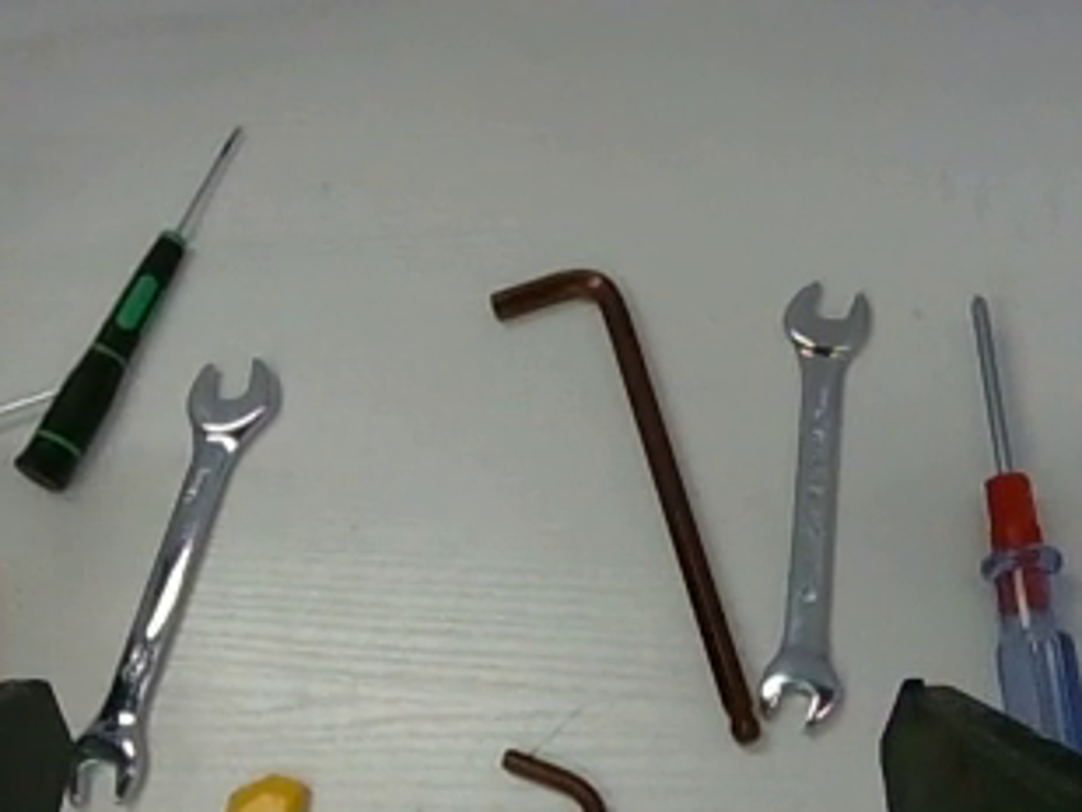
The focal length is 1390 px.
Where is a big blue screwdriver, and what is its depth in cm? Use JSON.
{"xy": [1041, 680], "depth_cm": 34.3}
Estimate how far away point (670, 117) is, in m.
0.447
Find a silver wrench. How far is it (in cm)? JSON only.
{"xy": [113, 743], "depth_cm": 40.9}
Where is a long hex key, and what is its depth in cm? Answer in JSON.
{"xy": [526, 768], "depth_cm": 37.6}
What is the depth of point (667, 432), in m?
0.406
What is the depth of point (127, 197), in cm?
49.1
